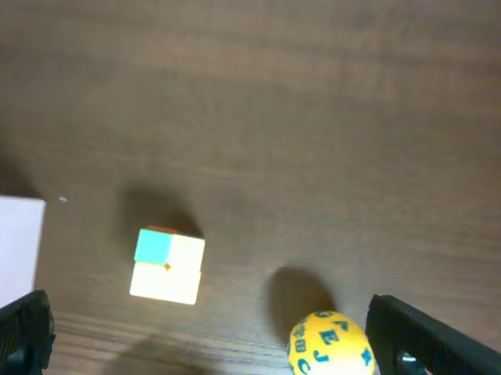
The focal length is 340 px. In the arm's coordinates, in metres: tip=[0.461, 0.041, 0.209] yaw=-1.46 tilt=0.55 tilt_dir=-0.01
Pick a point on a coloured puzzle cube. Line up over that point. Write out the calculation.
Coloured puzzle cube: at (169, 250)
Spot straight below the gripper: (199, 256)
Offset right in the picture ≈ -0.023 m
Offset up in the picture ≈ 0.005 m
Picture right, in the arm's axes = (cos(yaw), sin(yaw)) = (cos(-1.46), sin(-1.46)) = (0.111, -0.994)
Picture up, in the arm's axes = (-sin(yaw), cos(yaw)) = (0.994, 0.111)
Move = offset right * picture right + offset up * picture up = -0.023 * (0.111, -0.994) + 0.005 * (0.994, 0.111) = (0.002, 0.023) m
New position = tip + move = (0.461, 0.041) + (0.002, 0.023) = (0.463, 0.064) m
Length of the move = sqrt(0.002^2 + 0.023^2) = 0.023 m
Already lined up (within 0.02 m)? 0.023 >= 0.02, so no
